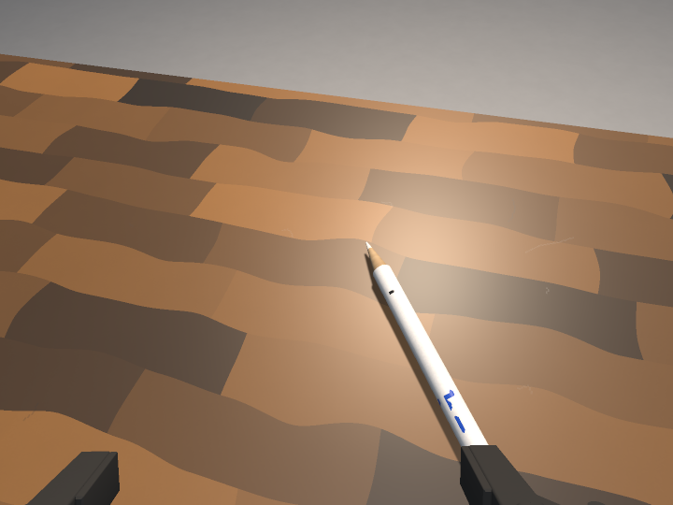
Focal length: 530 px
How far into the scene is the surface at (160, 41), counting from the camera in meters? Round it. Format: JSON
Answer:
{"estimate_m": 2.13}
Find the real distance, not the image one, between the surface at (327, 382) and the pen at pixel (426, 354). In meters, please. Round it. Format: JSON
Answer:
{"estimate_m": 0.04}
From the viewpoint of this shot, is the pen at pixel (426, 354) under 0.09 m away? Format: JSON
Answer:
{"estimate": false}
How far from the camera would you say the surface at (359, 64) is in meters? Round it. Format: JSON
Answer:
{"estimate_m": 1.93}
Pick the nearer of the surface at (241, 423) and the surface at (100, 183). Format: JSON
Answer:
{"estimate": "surface at (241, 423)"}
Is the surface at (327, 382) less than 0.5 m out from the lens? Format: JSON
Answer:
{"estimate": true}
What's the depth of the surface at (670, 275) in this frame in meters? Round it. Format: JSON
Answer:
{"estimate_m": 0.25}
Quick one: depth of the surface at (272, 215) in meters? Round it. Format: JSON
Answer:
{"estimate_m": 0.29}
